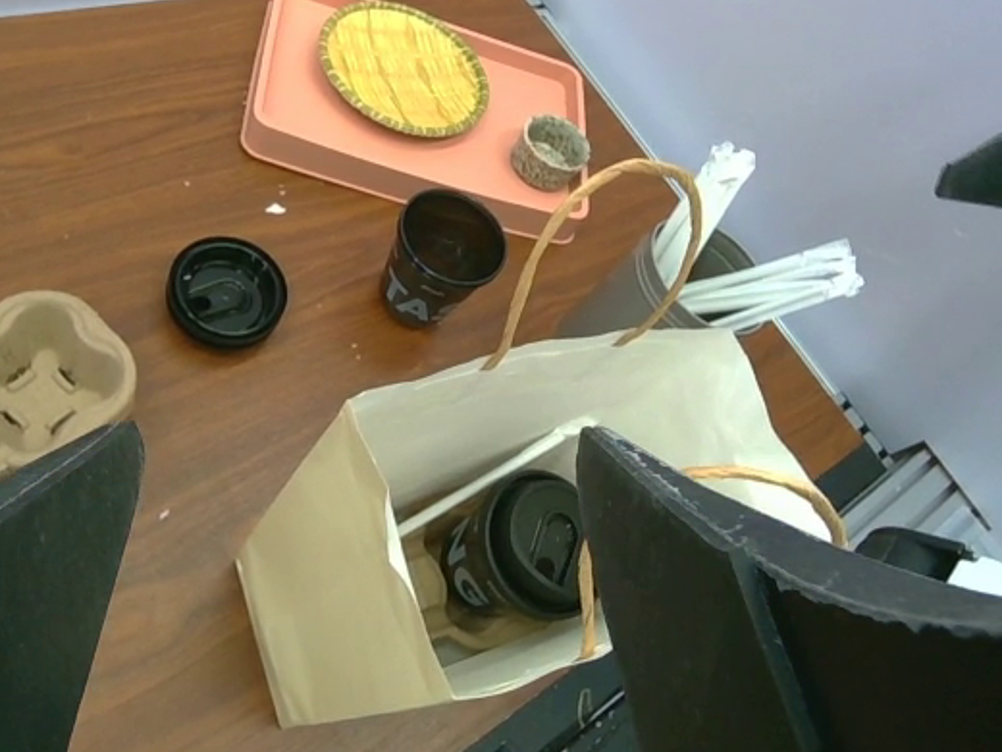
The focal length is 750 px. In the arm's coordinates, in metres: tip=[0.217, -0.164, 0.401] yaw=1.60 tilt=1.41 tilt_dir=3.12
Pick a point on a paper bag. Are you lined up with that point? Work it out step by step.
Paper bag: at (343, 648)
Spot straight below the gripper: (190, 676)
Error right in the image ~ 0.053 m
Error up in the image ~ -0.007 m (measured in the arm's xy plane; from this camera angle, the point appears above the landing spot)
Image right, in the arm's axes = (cos(yaw), sin(yaw)) = (cos(1.60), sin(1.60)) = (-0.029, 1.000)
Image up, in the arm's axes = (-sin(yaw), cos(yaw)) = (-1.000, -0.029)
Move = error right * image right + error up * image up = 0.053 * (-0.029, 1.000) + (-0.007) * (-1.000, -0.029) = (0.005, 0.053) m
Target = tip + move = (0.217, -0.164) + (0.005, 0.053) = (0.222, -0.111) m
Length of the move = sqrt(0.005**2 + 0.053**2) = 0.053 m
Lined up (within 0.02 m)? 0.053 >= 0.02, so no
